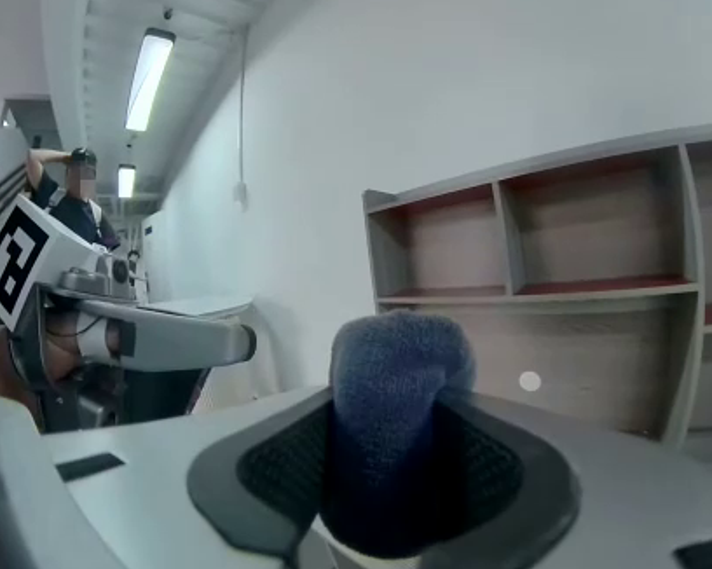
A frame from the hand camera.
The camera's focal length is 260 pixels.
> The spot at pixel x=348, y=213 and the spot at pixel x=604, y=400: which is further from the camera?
The spot at pixel x=348, y=213
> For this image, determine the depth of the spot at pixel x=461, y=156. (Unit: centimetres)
Roughly 55.9 cm
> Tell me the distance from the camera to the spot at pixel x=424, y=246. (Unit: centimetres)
Roughly 66.6 cm
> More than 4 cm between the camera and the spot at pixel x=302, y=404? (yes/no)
Yes
